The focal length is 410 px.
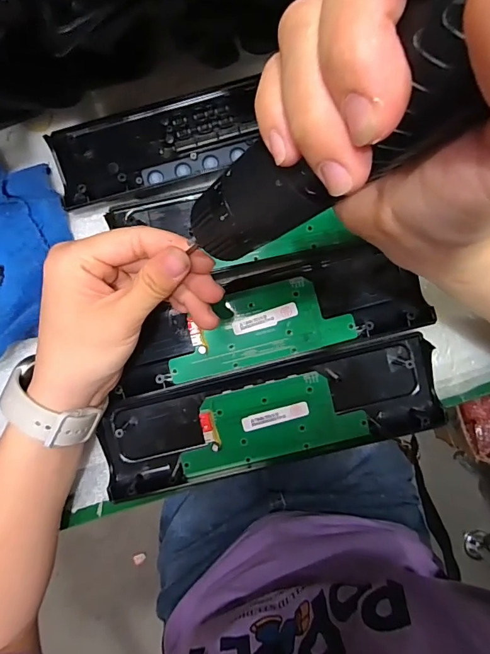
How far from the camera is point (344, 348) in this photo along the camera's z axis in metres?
0.30

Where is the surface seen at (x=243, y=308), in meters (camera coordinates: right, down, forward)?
(-0.001, -0.014, 0.304)

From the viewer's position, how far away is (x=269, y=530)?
1.419 ft

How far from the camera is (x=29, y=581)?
0.28 metres

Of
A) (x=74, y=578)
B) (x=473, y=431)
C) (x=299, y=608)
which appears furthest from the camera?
(x=74, y=578)

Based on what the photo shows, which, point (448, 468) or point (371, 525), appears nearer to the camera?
point (371, 525)

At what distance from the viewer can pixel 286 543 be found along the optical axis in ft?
1.34

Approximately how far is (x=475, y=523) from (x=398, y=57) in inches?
48.36

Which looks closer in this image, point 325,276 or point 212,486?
point 325,276

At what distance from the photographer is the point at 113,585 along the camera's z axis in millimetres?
1046

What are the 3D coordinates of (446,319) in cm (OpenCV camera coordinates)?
(15.2, -0.5, 31.2)

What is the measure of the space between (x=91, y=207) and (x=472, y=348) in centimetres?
31.1

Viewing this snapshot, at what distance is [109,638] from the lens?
1010 millimetres

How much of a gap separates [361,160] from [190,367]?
216mm

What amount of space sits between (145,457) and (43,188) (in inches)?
8.61

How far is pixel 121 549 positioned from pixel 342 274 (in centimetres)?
105.9

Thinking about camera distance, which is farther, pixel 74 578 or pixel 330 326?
pixel 74 578

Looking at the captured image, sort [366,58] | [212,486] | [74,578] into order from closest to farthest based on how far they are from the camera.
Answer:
[366,58] → [212,486] → [74,578]

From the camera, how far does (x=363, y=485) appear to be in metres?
0.45

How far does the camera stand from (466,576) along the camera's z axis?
40.95 inches

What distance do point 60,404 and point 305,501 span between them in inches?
12.15

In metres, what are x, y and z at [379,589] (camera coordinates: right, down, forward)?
(0.087, 0.170, 0.268)

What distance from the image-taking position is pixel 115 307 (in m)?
0.22
